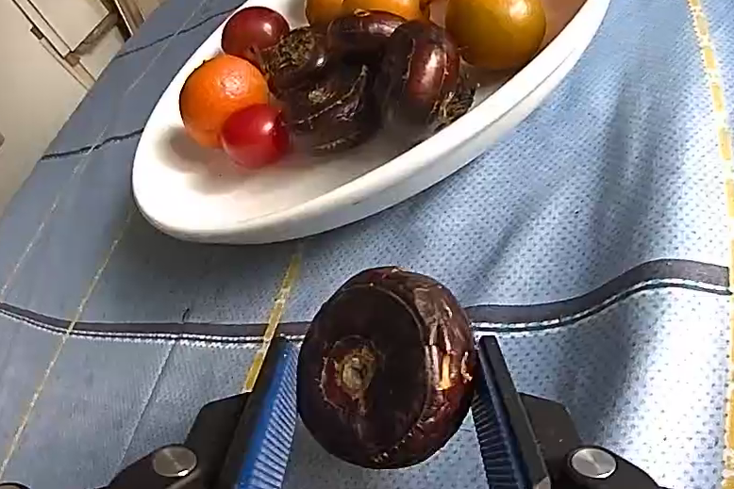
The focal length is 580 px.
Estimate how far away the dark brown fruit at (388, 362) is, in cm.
11.7
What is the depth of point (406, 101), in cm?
18.8
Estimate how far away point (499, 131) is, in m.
0.176
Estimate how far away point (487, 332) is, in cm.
15.7
